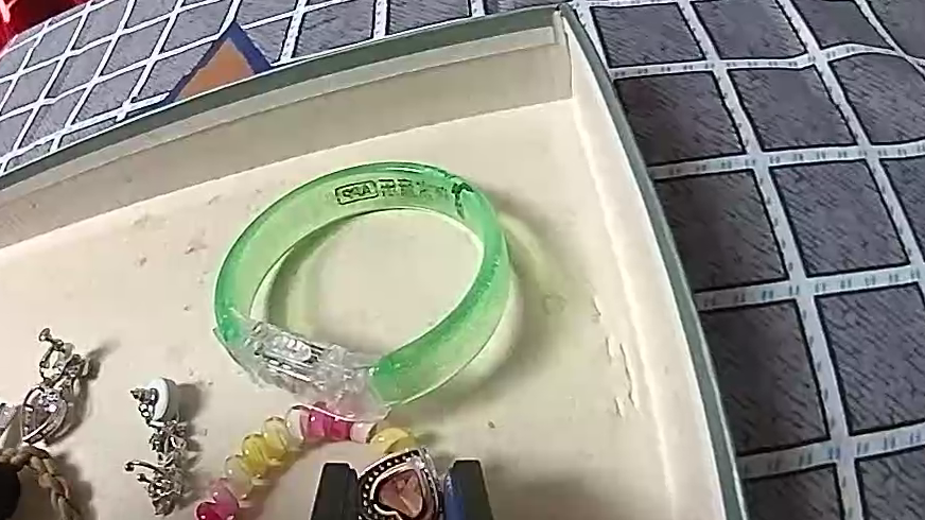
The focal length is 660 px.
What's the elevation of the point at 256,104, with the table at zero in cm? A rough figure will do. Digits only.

3

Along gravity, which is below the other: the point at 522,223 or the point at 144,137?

point at 522,223

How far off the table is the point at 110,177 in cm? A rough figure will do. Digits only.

2

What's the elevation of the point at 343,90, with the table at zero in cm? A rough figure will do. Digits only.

2

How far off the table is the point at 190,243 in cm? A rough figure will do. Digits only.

0

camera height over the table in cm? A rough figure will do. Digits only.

14

